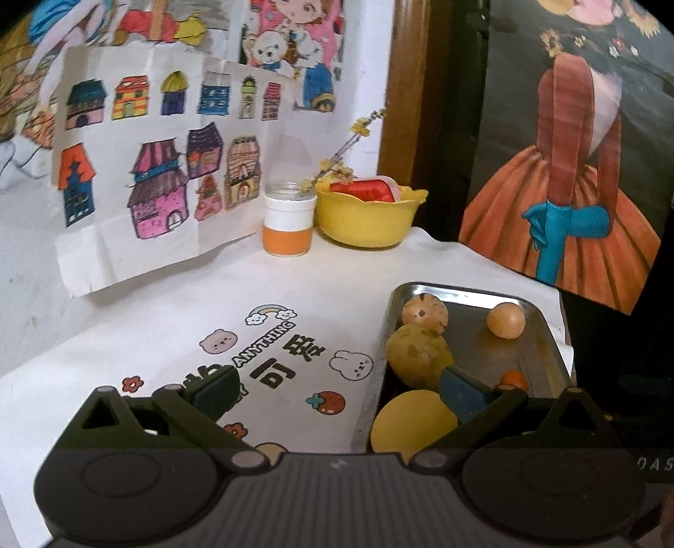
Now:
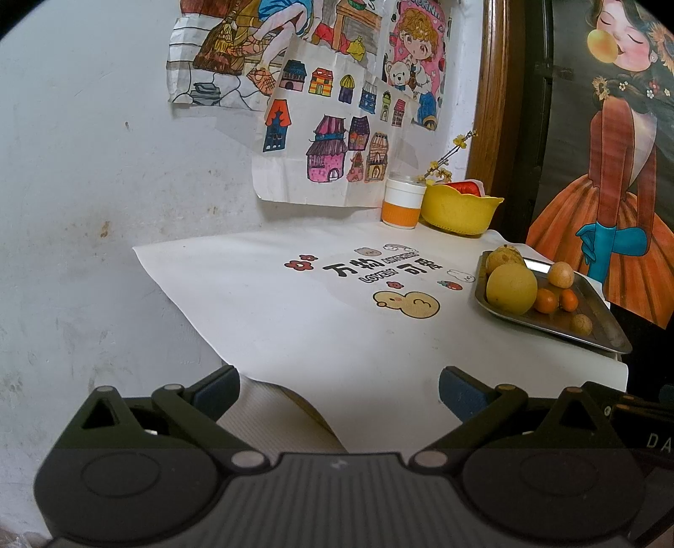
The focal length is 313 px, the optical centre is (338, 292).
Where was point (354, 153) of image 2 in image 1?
[200, 180]
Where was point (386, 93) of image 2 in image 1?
[247, 79]
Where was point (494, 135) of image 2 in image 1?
[412, 107]
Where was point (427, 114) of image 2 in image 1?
[319, 92]
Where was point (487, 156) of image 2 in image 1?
[404, 135]
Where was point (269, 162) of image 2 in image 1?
[78, 238]
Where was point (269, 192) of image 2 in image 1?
[85, 280]
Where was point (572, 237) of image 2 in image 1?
[518, 219]
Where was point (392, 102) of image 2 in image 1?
[259, 89]
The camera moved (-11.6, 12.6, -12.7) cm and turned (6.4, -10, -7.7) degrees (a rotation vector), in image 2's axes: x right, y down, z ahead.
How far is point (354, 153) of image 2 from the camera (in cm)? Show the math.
In image 1: (200, 180)
Lens distortion: too large to triangulate
Estimated depth ≈ 50.4 cm
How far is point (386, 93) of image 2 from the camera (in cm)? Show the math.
In image 1: (247, 79)
Lens distortion: too large to triangulate
Estimated depth ≈ 51.4 cm
